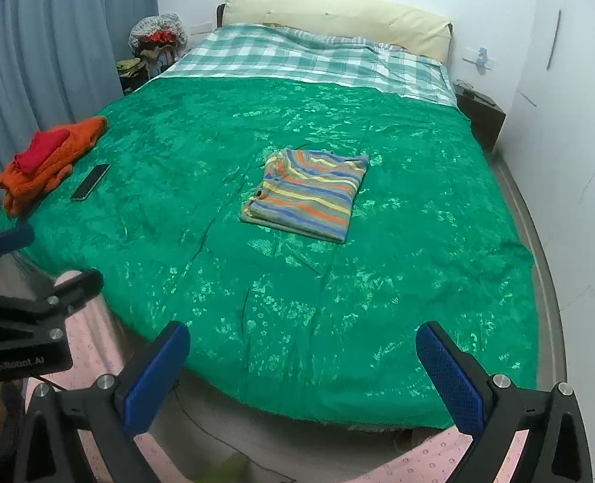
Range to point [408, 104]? Estimated at 38 in.
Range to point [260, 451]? Estimated at 23 in.
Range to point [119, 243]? Estimated at 17 in.
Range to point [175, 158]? Estimated at 24 in.
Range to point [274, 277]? Estimated at 16 in.
